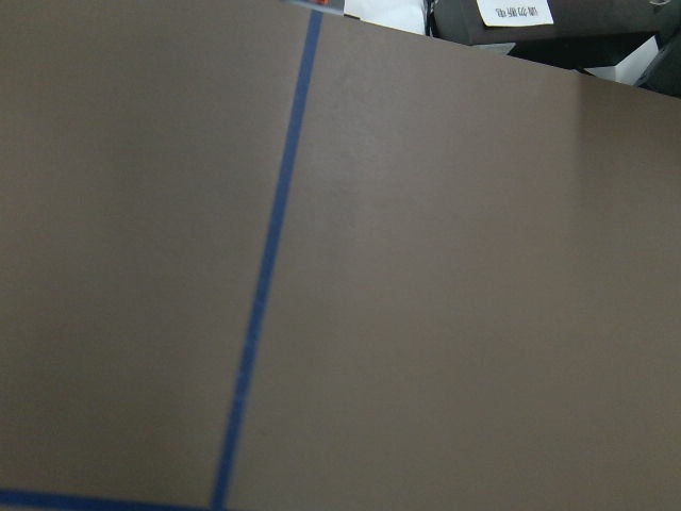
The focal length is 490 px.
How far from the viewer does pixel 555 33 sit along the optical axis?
50.6cm

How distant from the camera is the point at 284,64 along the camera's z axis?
40.3 cm

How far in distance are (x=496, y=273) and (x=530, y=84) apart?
7.05 inches

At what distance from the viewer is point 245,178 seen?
378 mm

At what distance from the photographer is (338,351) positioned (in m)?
0.364

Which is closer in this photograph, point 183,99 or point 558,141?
point 183,99

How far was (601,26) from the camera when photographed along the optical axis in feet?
1.699

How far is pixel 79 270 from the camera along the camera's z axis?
342 mm

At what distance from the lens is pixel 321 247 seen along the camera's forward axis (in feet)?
1.240

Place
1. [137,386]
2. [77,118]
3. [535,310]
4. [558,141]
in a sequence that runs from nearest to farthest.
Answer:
[137,386]
[77,118]
[535,310]
[558,141]

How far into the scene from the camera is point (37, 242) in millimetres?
341

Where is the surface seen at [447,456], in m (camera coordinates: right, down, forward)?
(0.078, 0.150, 0.364)

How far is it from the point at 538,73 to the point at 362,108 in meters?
0.173

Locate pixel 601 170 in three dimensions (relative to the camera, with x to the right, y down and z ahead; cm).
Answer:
(23.2, -7.4, 43.9)

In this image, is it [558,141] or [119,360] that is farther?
[558,141]

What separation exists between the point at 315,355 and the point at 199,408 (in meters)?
0.088

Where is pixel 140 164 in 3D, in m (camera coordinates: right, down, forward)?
(-0.149, -0.066, 0.365)

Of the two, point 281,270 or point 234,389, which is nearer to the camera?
point 234,389

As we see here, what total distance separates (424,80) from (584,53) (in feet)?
0.794

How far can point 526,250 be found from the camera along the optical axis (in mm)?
410

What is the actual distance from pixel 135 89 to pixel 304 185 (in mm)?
147

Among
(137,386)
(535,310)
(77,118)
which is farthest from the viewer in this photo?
(535,310)

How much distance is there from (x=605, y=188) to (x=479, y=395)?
219 mm
